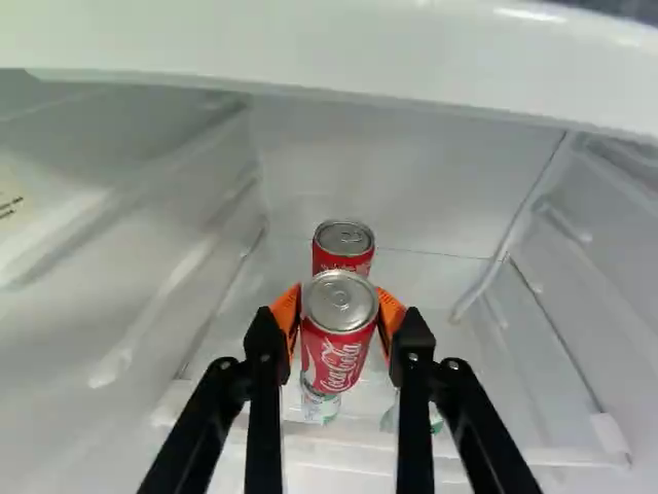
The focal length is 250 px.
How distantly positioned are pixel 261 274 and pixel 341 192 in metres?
0.180

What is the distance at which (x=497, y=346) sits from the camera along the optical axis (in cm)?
37.4

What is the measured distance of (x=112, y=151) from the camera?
133mm

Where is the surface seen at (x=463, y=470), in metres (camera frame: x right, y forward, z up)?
(0.161, 0.315, -0.278)

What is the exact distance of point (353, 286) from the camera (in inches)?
6.32

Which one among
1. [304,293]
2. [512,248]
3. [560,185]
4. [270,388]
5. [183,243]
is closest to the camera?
[270,388]

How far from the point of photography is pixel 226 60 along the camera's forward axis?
0.151 ft

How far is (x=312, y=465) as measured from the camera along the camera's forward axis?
0.308 m

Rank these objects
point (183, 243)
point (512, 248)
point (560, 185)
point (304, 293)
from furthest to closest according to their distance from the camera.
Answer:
point (512, 248)
point (560, 185)
point (183, 243)
point (304, 293)

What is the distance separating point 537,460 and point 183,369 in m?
0.310

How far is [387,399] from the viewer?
0.366 m

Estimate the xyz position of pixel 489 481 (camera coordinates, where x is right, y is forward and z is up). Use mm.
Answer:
(51, 82, -76)

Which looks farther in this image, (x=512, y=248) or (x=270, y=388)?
(x=512, y=248)

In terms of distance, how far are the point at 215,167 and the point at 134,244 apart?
4.41 inches

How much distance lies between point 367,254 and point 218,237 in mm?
159

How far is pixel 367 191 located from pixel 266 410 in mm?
299

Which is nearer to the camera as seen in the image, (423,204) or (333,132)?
(333,132)

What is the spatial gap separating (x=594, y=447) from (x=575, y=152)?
11.93 inches

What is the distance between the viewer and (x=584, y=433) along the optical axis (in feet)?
0.719

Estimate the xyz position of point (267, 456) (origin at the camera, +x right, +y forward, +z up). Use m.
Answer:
(-0.025, 0.083, -0.068)

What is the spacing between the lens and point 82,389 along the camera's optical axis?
132 mm

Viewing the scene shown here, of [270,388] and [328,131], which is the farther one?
[328,131]

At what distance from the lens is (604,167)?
24.7 centimetres
